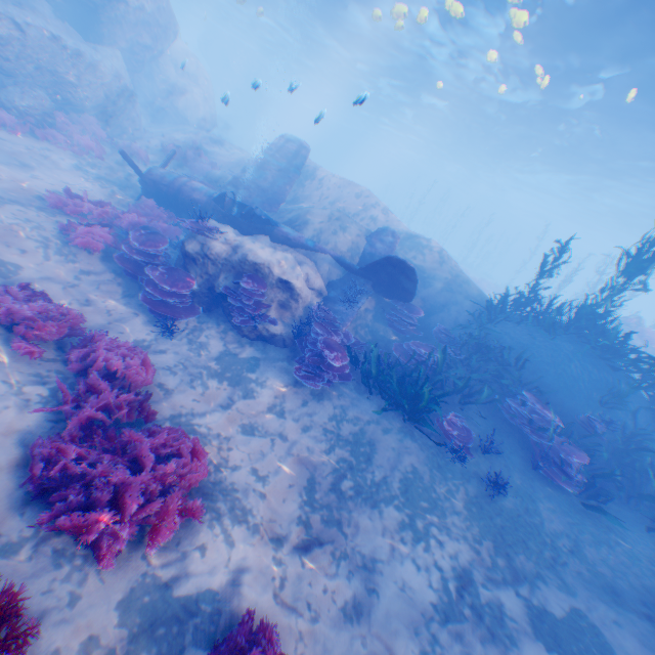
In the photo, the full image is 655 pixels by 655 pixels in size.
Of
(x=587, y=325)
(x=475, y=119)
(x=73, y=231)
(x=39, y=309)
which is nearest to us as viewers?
(x=39, y=309)

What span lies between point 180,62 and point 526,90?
80.1 ft

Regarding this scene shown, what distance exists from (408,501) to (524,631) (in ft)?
7.36

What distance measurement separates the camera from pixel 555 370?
936 cm

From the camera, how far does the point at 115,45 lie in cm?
1617

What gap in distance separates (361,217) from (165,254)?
960 cm

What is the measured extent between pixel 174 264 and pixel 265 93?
51.2 m

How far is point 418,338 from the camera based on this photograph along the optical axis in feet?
36.1

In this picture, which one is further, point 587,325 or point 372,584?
point 587,325

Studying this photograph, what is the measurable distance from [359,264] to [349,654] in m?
9.45

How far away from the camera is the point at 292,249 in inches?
436

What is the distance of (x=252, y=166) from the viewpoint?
1445 cm

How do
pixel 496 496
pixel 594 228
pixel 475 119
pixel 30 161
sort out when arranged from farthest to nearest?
pixel 594 228 → pixel 475 119 → pixel 30 161 → pixel 496 496

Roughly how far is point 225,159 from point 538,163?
31.4m

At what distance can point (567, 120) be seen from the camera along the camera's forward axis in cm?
2203

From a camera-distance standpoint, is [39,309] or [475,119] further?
[475,119]

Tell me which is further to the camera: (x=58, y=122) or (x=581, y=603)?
(x=58, y=122)

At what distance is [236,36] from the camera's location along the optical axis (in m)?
43.2

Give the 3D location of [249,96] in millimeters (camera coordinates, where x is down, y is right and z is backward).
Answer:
(-33825, -11475, -48000)

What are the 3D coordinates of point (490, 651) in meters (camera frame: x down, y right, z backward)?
(4.23, 2.13, -4.27)

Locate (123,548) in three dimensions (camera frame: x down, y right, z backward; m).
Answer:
(2.35, -2.17, -3.49)

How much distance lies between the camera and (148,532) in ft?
13.0

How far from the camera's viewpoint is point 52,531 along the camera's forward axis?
3.29m
